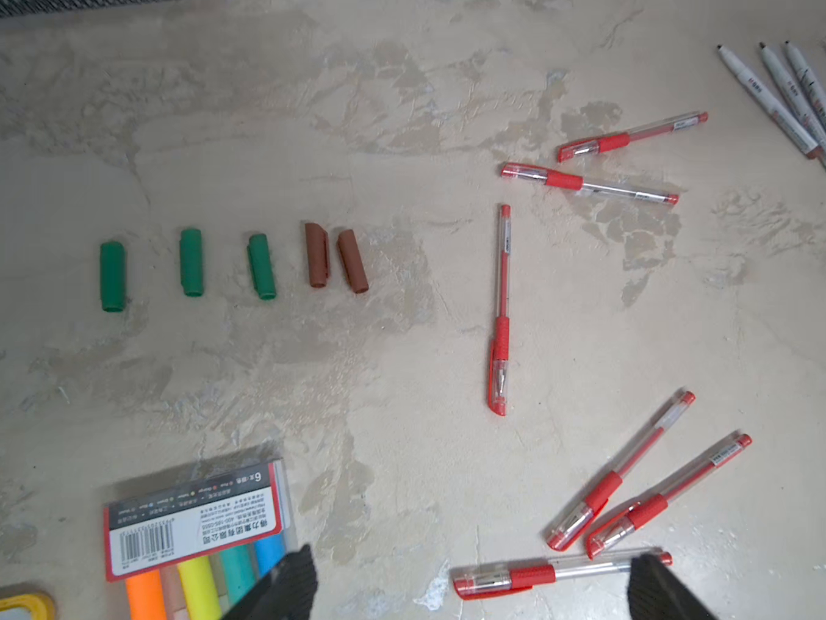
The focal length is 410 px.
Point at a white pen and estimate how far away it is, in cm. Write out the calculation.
Location: (743, 74)
Edges: (718, 45), (817, 155)
Span in the image = √((817 - 718)² + (155 - 45)²) = 148 px
True span ≈ 13.1 cm
Depth = focal length · true span / span in the image = 410 · 13.1 / 148 = 36.3 cm
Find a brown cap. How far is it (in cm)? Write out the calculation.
Location: (349, 250)
Edges: (343, 231), (361, 292)
Span in the image = √((361 - 343)² + (292 - 231)²) = 64 px
True span ≈ 4.3 cm
Depth = focal length · true span / span in the image = 410 · 4.3 / 64 = 27.5 cm
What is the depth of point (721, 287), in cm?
33.2
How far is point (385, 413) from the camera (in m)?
0.276
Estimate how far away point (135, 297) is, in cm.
26.9
